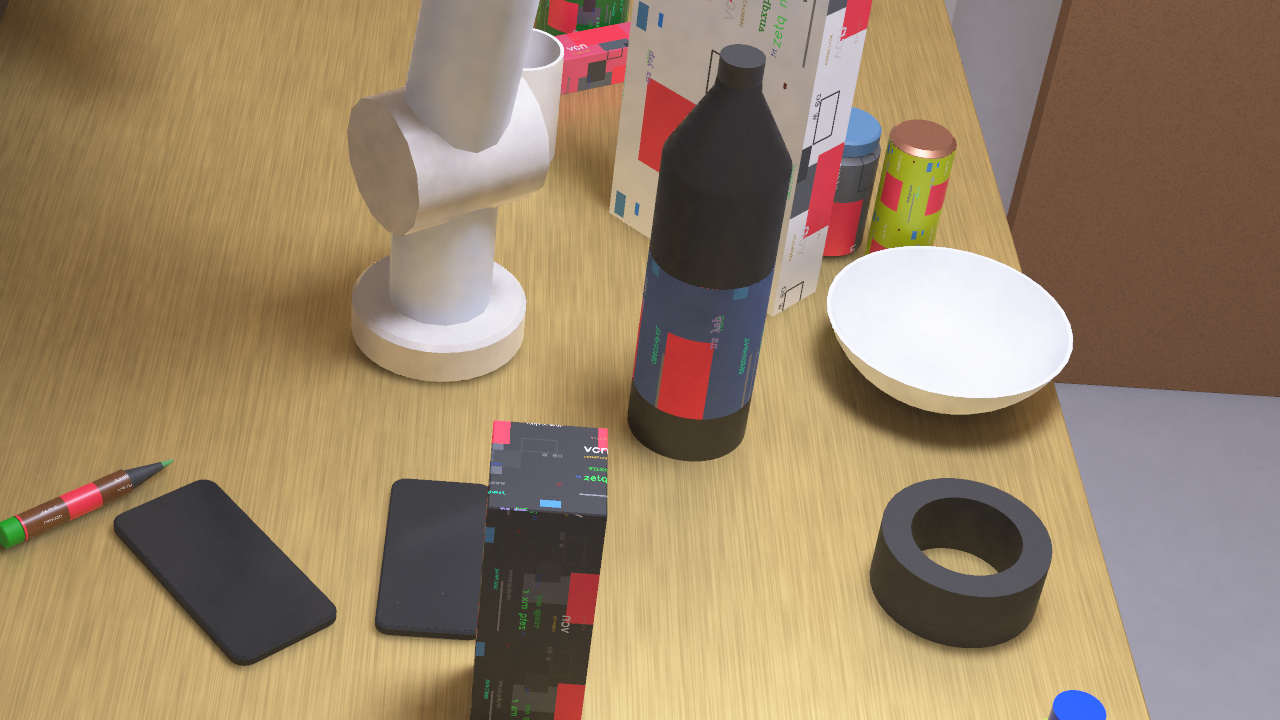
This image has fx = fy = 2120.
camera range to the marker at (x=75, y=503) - 140cm
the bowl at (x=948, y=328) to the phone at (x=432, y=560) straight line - 49cm
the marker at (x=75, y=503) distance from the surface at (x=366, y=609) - 21cm
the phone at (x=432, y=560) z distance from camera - 141cm
